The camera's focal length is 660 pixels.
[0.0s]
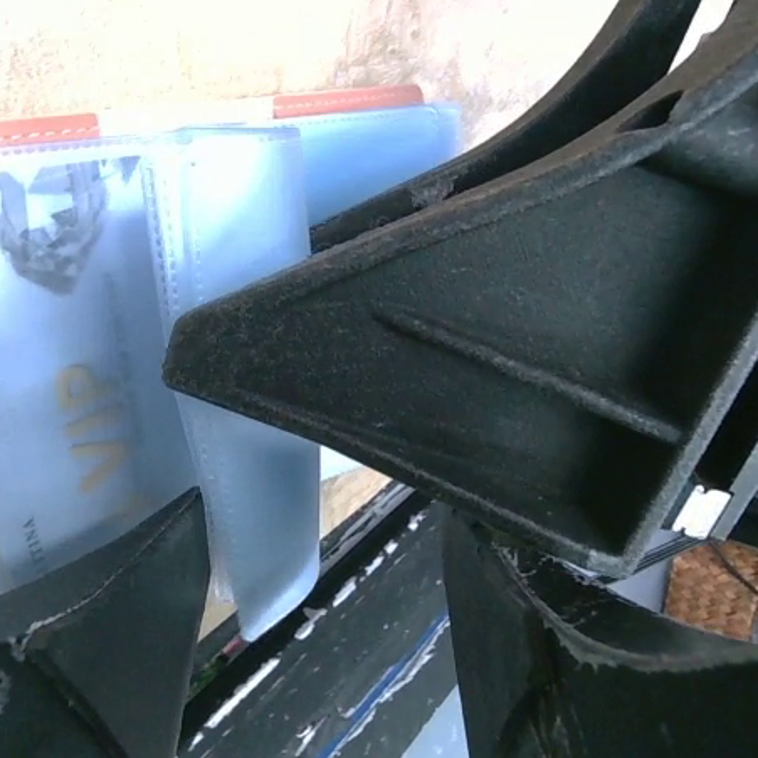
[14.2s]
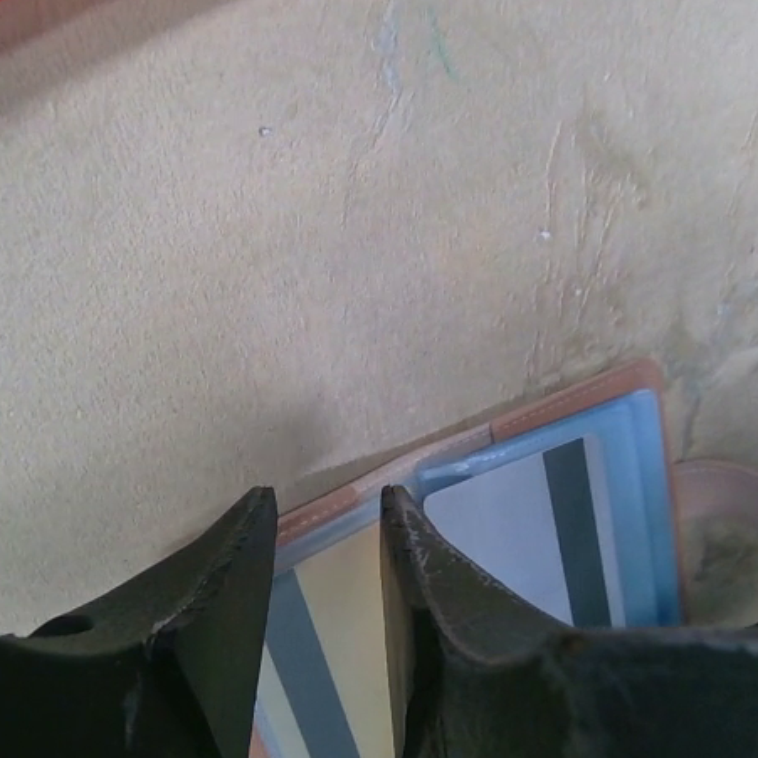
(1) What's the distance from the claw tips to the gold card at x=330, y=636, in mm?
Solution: ~54 mm
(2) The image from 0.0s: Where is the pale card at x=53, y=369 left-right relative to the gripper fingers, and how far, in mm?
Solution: left by 51 mm
